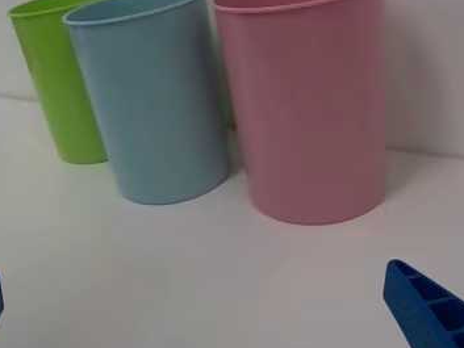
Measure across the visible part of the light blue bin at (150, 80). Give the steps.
Physical span ≈ 14.0 cm
Edge pixels: (94, 112), (216, 82)
Span in pixels = √((216 − 94)² + (112 − 82)²) = 126 px
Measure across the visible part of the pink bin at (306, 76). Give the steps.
Physical span ≈ 14.0 cm
Edge pixels: (231, 97), (382, 95)
Span in pixels = √((382 − 231)² + (97 − 95)²) = 151 px
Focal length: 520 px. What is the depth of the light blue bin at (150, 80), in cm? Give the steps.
Depth = focal length × physical span ÷ span in pixels = 520 × 14.0 ÷ 126 = 57.8 cm
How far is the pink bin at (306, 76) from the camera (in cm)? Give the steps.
Depth = focal length × physical span ÷ span in pixels = 520 × 14.0 ÷ 151 = 48.2 cm
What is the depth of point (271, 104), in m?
0.465
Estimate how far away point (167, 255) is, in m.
0.514
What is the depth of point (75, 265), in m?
0.525
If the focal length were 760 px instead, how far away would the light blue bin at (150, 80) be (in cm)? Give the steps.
Depth = focal length × physical span ÷ span in pixels = 760 × 14.0 ÷ 126 = 84.4 cm
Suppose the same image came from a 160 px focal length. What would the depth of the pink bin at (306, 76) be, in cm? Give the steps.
Depth = focal length × physical span ÷ span in pixels = 160 × 14.0 ÷ 151 = 14.8 cm
